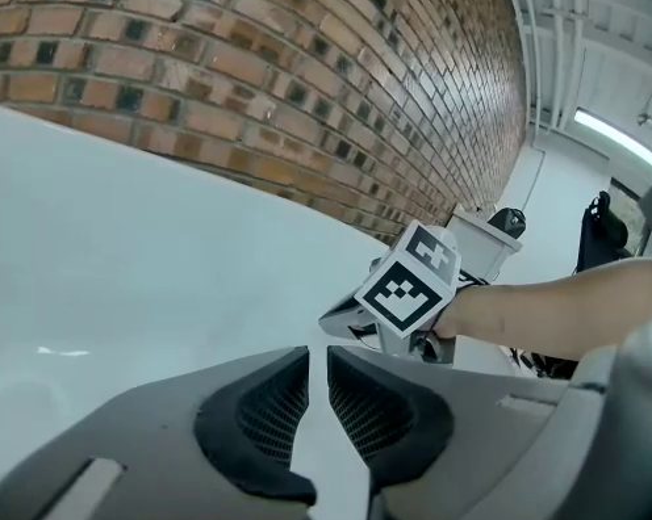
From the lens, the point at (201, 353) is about 15.2 in away.
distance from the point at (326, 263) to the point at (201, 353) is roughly 15.0 in
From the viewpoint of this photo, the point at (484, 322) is 6.7 in away.
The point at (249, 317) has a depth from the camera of 18.0 in.
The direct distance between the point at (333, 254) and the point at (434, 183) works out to 29.5 in.
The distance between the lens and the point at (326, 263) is 20.9 in.
